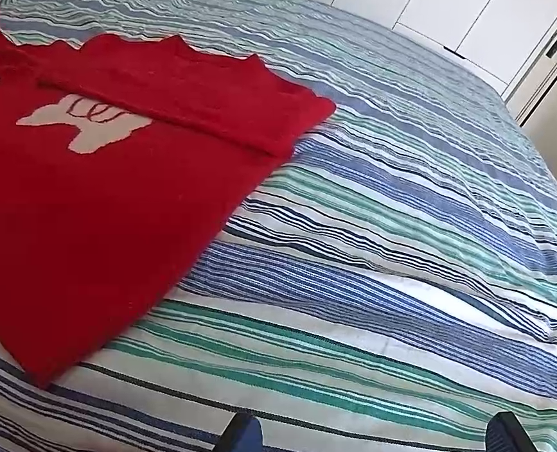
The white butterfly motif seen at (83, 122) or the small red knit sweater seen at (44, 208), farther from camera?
white butterfly motif
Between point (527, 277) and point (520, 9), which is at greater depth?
point (520, 9)
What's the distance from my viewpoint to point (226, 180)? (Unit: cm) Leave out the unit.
31.6
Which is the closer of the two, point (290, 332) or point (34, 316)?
point (34, 316)
